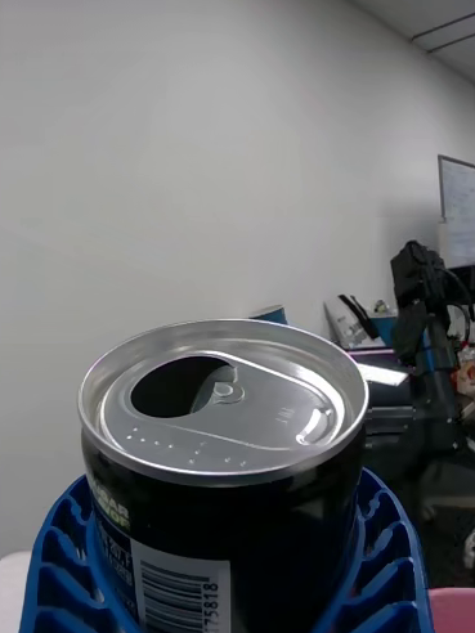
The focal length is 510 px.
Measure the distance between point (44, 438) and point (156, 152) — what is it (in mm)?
1031

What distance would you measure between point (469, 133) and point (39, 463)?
4.468 meters

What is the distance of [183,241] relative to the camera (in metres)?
1.863

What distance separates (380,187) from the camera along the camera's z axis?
308.4 cm

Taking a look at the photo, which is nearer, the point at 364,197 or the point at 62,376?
the point at 62,376

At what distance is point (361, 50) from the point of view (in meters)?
2.981

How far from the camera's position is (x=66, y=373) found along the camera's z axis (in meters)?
1.497

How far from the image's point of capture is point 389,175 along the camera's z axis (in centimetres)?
319.9

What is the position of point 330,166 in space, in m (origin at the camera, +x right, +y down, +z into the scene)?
(0.489, -0.794, 2.662)

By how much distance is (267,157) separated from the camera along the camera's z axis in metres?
2.259

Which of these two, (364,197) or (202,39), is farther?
(364,197)

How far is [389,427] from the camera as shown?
5.454ft

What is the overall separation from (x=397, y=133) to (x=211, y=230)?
1.963 metres

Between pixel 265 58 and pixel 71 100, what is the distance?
111.3cm

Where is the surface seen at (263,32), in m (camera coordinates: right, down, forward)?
(0.118, -1.305, 2.274)

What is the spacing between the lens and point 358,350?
1978mm

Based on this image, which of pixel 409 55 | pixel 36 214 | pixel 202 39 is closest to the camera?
pixel 36 214

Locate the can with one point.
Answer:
(228, 493)
